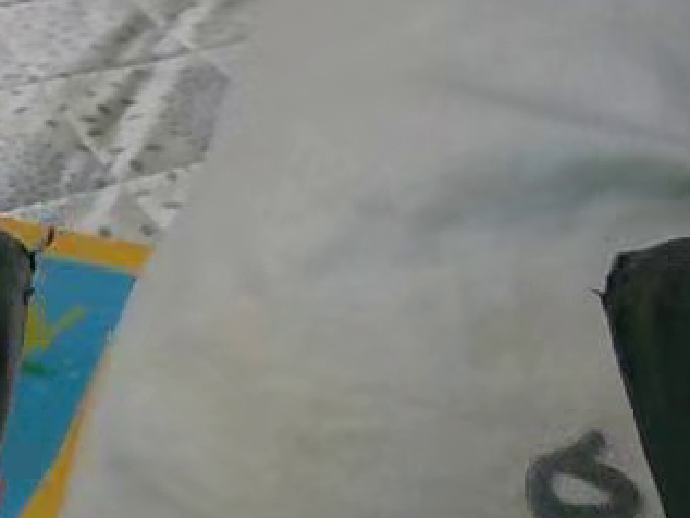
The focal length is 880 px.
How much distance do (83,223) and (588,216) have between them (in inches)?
10.11

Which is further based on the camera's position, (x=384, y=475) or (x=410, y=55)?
(x=410, y=55)

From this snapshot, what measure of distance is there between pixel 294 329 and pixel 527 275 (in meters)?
0.042

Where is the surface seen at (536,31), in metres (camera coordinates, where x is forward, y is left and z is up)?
(0.194, -0.040, 0.049)

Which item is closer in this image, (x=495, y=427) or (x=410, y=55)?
(x=495, y=427)

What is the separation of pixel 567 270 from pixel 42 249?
0.249 m

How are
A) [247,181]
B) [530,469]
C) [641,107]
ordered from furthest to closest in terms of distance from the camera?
[247,181]
[641,107]
[530,469]

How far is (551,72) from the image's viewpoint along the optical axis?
18.0 cm

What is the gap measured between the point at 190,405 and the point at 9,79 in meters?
0.340

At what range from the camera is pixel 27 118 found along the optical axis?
0.418m

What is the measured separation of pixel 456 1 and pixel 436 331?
0.101 meters

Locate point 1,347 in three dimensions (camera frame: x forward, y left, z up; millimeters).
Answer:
(89, 36, -9)

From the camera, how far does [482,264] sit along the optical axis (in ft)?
0.511

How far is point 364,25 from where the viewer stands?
234 millimetres

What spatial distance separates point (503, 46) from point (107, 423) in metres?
0.114

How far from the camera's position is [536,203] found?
0.158 metres

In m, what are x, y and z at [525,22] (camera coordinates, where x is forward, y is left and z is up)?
(0.198, -0.039, 0.052)

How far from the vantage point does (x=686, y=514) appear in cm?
9.2

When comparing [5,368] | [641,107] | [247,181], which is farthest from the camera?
[247,181]

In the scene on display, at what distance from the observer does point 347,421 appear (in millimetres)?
150

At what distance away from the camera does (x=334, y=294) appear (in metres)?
0.164

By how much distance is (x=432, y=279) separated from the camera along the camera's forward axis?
0.157 meters

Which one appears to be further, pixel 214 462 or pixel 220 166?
pixel 220 166
